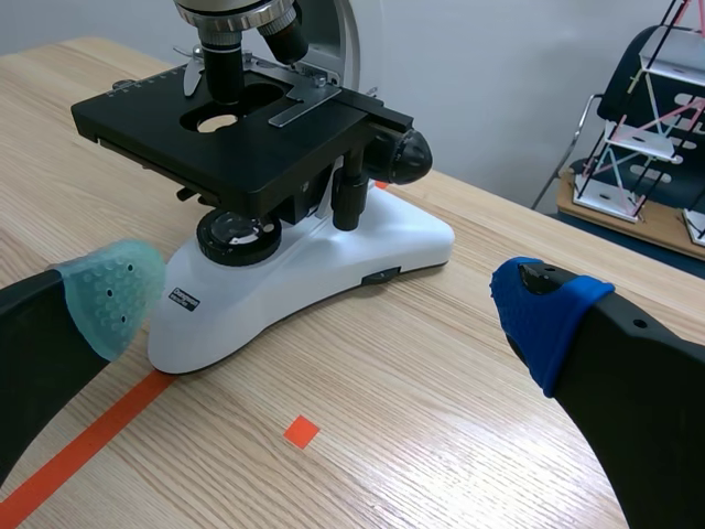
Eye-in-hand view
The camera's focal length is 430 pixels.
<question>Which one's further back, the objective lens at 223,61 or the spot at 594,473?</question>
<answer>The spot at 594,473.</answer>
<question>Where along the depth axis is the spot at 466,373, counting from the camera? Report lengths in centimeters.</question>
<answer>Roughly 36.6 cm.</answer>
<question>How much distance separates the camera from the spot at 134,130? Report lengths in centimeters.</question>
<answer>Roughly 23.6 cm.</answer>
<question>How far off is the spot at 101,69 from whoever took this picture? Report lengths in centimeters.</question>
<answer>Roughly 69.8 cm.</answer>
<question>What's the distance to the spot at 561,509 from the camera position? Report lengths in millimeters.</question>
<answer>Roughly 296 mm.</answer>
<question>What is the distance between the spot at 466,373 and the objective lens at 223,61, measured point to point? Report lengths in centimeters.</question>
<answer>Roughly 29.6 cm.</answer>
